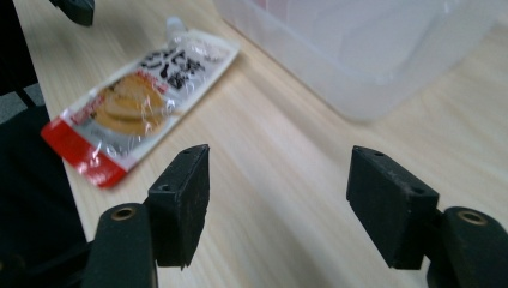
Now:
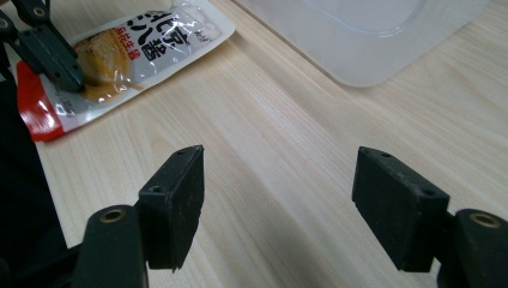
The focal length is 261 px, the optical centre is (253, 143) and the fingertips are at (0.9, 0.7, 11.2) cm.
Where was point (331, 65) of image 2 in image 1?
[334, 99]
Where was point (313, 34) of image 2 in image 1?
[317, 73]
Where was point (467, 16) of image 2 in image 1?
[462, 51]
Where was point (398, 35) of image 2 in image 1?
[393, 81]
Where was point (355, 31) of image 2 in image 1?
[354, 76]
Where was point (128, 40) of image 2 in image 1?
[151, 78]
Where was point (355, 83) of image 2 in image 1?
[356, 115]
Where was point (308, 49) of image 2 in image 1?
[313, 85]
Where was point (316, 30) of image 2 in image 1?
[320, 70]
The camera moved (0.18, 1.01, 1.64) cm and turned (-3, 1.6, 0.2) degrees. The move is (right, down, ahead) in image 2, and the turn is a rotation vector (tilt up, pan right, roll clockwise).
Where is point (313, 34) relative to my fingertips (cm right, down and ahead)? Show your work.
Same point in image 1: (317, 73)
Lens distortion: small
With the camera's turn undone = (317, 73) rotated by (3, -1.6, -0.2) degrees = (310, 58)
Parallax in y = 58 - 34 = 24 px
Pixels from centre = 58 - 143 = -85 px
Depth = (focal length * move down - pixels from centre * move ahead) / parallax = (261 * 1.01 - (-85) * 1.64) / 24 = (263.61 - (-139.4)) / 24 = 403.01 / 24 = 16.8 cm
Right of the camera = (x - centre x) * depth / focal length = (313 - 253) * 16.8 / 261 = 3.9 cm
Down from the camera = (y - centre y) * depth / focal length = (34 - 143) * 16.8 / 261 = -7.0 cm
From the fingertips = (right, down, depth) - fingertips = (3.9, -7.0, 16.8) - (0.9, 0.7, 11.2) = (3.0, -7.7, 5.6) cm
Would the fingertips close on that exact spot? no
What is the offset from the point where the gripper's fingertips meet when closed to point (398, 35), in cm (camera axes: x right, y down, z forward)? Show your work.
Same point in image 1: (393, 81)
Lens distortion: small
With the camera's turn undone = (393, 81) rotated by (3, -1.6, -0.2) degrees = (385, 67)
Parallax in y = 67 - 35 = 32 px
Pixels from centre = 67 - 143 = -76 px
Depth = (focal length * move down - pixels from centre * move ahead) / parallax = (261 * 1.01 - (-76) * 1.64) / 32 = (263.61 - (-124.64)) / 32 = 388.25 / 32 = 12.1 cm
Right of the camera = (x - centre x) * depth / focal length = (398 - 253) * 12.1 / 261 = 6.7 cm
Down from the camera = (y - centre y) * depth / focal length = (35 - 143) * 12.1 / 261 = -5.0 cm
From the fingertips = (right, down, depth) - fingertips = (6.7, -5.0, 12.1) - (0.9, 0.7, 11.2) = (5.8, -5.7, 0.9) cm
Would the fingertips close on that exact spot? no
